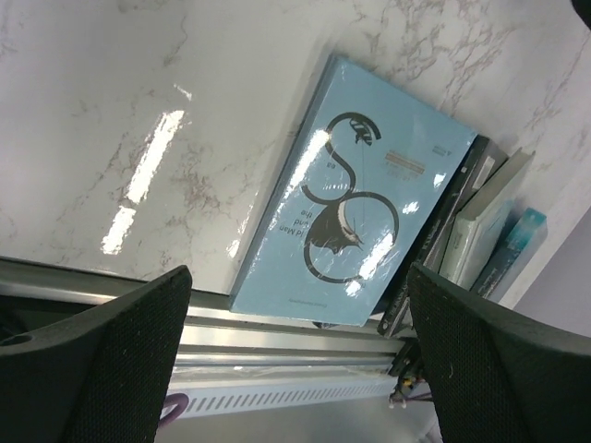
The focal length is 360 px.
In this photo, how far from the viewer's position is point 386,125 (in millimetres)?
272

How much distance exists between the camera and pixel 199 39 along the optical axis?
20.3 centimetres

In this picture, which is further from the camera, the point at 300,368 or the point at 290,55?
the point at 300,368

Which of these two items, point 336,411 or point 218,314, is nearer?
point 218,314

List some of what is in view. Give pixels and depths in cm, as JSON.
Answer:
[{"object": "pale blue book", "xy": [355, 208], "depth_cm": 29.8}]

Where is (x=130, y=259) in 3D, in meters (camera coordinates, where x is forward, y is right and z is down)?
(0.246, -0.116, 0.025)

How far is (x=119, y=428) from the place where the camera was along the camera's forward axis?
8.9 cm

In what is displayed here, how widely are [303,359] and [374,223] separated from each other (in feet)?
0.65

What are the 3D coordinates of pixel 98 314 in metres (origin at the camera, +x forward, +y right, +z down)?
(0.092, -0.052, 0.023)

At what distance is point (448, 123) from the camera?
29.2 centimetres

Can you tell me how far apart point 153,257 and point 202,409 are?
0.19 m

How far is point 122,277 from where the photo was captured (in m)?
0.25

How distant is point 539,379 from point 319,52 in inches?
9.27

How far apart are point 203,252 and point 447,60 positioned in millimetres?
265

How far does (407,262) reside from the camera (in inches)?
14.28

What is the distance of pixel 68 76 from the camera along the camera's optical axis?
18.0 centimetres

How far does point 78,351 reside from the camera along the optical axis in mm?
74

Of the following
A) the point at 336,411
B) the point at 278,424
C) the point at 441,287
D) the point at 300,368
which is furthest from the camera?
the point at 336,411
